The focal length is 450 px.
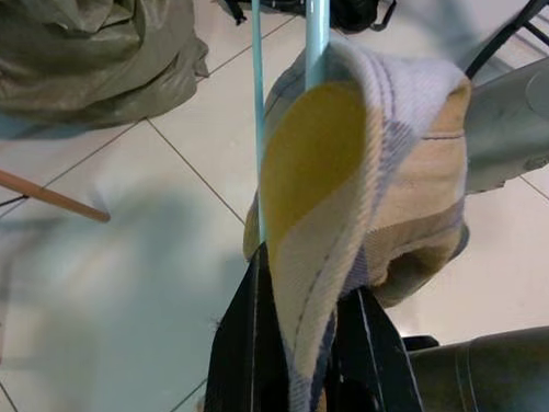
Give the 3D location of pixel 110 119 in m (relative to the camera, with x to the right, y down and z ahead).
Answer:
(-0.386, -0.202, 1.025)

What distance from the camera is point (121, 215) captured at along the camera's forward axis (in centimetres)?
99.2

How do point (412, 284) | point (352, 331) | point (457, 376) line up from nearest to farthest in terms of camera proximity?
point (352, 331) < point (412, 284) < point (457, 376)

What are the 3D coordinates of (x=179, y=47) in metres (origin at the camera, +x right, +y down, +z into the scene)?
(-0.214, -0.355, 0.977)

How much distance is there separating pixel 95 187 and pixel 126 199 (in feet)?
0.26

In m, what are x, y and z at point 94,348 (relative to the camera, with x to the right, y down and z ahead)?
(-0.358, 0.284, 0.883)

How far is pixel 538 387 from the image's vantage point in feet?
1.15

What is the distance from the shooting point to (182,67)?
3.480ft

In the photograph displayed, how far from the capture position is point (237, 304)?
8.1cm

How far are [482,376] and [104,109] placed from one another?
35.46 inches

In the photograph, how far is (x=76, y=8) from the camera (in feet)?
2.46

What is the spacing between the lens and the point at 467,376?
40.5 centimetres

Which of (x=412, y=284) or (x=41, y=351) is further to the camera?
(x=41, y=351)

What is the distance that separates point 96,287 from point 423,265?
920 mm

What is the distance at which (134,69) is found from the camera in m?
0.91

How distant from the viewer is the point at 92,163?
104.0cm

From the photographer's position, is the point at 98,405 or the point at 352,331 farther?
the point at 98,405

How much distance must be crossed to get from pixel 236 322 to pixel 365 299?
23mm

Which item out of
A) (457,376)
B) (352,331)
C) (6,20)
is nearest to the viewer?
(352,331)

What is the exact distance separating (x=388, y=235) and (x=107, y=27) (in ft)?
2.89

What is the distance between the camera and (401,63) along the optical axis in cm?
7.6

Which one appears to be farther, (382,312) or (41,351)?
(41,351)

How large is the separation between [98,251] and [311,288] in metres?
0.97
